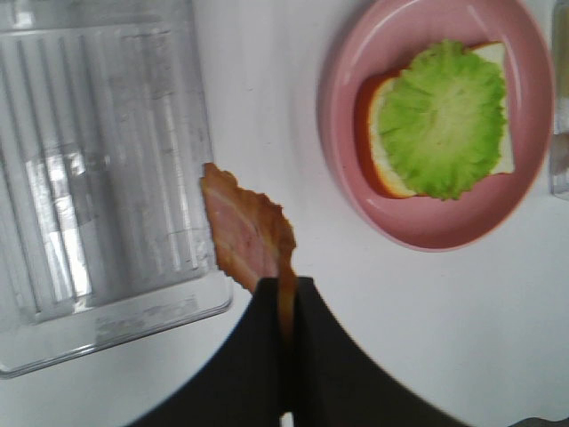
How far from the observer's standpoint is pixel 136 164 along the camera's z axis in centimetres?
28.7

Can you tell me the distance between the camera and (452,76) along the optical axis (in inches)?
13.03

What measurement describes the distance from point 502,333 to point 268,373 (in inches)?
16.64

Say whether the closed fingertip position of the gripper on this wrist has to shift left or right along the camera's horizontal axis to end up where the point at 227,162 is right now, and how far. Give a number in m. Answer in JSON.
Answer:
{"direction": "left", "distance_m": 0.039}

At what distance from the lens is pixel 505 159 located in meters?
0.366

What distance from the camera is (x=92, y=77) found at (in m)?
0.271

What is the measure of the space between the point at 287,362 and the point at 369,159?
24.0 cm

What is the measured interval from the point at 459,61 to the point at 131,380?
32.9 centimetres

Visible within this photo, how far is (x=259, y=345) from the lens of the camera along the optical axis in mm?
83

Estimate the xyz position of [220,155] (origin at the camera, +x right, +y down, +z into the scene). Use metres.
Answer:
(-0.043, -0.027, 0.306)

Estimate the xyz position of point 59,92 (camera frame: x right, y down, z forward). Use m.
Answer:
(-0.135, -0.061, 0.267)

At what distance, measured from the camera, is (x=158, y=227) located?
0.976 feet

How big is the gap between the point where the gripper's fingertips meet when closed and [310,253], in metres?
0.222

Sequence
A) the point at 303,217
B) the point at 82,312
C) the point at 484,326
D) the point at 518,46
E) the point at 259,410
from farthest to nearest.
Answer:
the point at 484,326 → the point at 518,46 → the point at 303,217 → the point at 82,312 → the point at 259,410

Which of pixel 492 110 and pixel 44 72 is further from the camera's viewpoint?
pixel 492 110

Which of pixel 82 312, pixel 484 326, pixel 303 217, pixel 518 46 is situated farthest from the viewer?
pixel 484 326

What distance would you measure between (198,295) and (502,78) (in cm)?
28.8

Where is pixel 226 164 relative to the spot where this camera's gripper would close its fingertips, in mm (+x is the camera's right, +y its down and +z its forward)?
(-40, -53, 187)

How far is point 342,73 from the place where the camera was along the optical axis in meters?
0.311

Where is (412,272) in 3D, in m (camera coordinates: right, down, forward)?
(0.111, 0.067, 0.378)

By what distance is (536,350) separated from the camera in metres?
0.444

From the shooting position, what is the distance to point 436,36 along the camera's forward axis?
346 millimetres

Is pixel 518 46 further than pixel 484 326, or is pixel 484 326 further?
pixel 484 326

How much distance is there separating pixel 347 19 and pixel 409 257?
199 millimetres

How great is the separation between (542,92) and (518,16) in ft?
0.219

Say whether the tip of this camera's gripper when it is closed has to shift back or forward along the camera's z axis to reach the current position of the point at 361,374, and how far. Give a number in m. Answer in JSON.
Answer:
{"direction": "back", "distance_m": 0.047}

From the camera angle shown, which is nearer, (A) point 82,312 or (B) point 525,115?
(A) point 82,312
